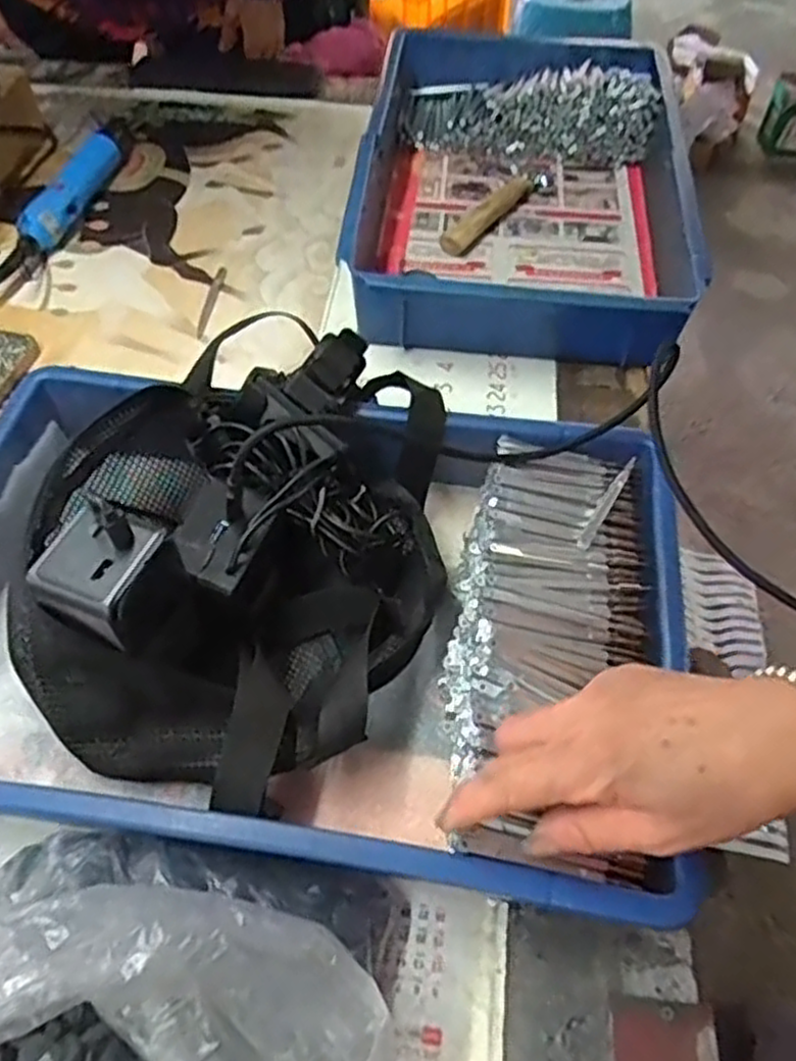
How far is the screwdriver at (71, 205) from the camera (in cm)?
74.4
